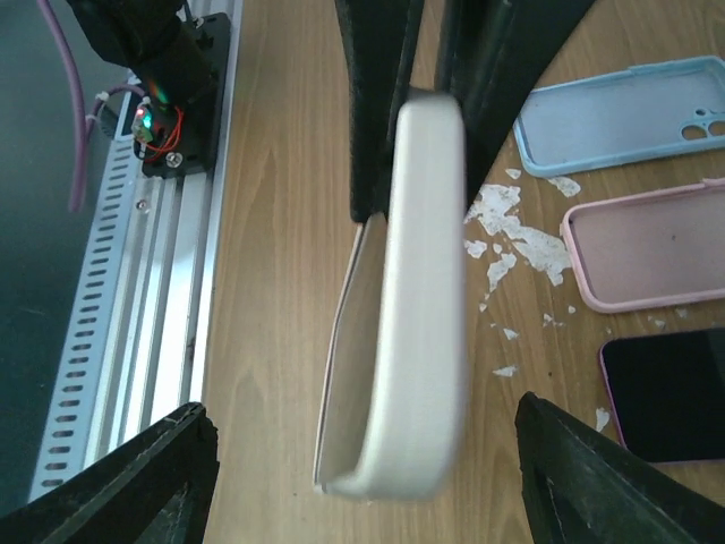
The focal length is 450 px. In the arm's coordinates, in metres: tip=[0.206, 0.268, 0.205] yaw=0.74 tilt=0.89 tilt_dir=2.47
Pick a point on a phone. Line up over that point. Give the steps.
Phone: at (665, 379)
Spot straight below the gripper: (427, 455)
Error right in the image ≈ 0.138 m
Error up in the image ≈ 0.039 m
Image right, in the arm's axes = (cos(yaw), sin(yaw)) = (cos(0.74), sin(0.74)) = (0.738, 0.674)
Image up, in the arm's axes = (-sin(yaw), cos(yaw)) = (-0.674, 0.738)
Move = error right · image right + error up · image up = 0.138 · (0.738, 0.674) + 0.039 · (-0.674, 0.738) = (0.076, 0.122) m
Goal = tip + move = (0.206, 0.268) + (0.076, 0.122) = (0.282, 0.390) m
Distance to move = √(0.076² + 0.122²) = 0.144 m
Lined up already (within 0.02 m)? 0.144 ≥ 0.02, so no
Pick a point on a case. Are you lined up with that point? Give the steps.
Case: at (642, 112)
Spot straight below the gripper: (427, 455)
Error right in the image ≈ 0.171 m
Error up in the image ≈ 0.229 m
Image right, in the arm's axes = (cos(yaw), sin(yaw)) = (cos(0.74), sin(0.74)) = (0.738, 0.674)
Image up, in the arm's axes = (-sin(yaw), cos(yaw)) = (-0.674, 0.738)
Move = error right · image right + error up · image up = 0.171 · (0.738, 0.674) + 0.229 · (-0.674, 0.738) = (-0.028, 0.284) m
Goal = tip + move = (0.206, 0.268) + (-0.028, 0.284) = (0.178, 0.552) m
Distance to move = √((-0.028)² + 0.284²) = 0.285 m
Lined up (within 0.02 m)? 0.285 ≥ 0.02, so no
